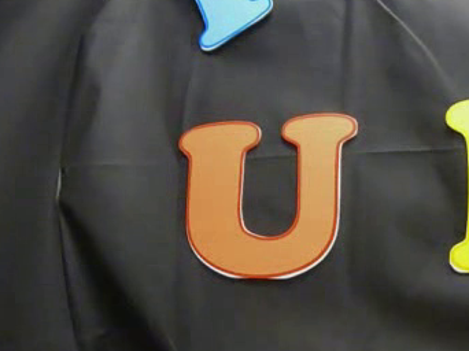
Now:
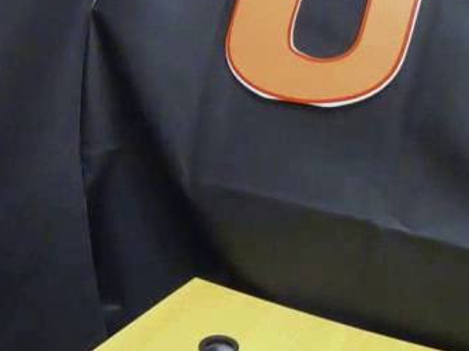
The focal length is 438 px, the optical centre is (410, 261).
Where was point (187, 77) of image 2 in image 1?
[158, 264]
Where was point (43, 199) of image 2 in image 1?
out of view
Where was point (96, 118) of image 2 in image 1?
[87, 300]
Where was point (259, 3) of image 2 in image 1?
[207, 190]
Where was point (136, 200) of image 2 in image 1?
out of view
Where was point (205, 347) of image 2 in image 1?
out of view
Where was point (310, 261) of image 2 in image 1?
out of view
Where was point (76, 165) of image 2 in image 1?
[75, 343]
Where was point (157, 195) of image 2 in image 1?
out of view
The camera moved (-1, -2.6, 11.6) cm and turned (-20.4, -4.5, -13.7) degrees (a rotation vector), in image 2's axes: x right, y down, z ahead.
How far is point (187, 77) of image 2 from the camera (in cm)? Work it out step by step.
Match in image 1: (158, 264)
Lens distortion: too large to triangulate
Depth ≈ 53.2 cm
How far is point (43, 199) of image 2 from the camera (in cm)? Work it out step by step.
Match in image 1: out of view, so can't triangulate
Depth ≈ 55.0 cm
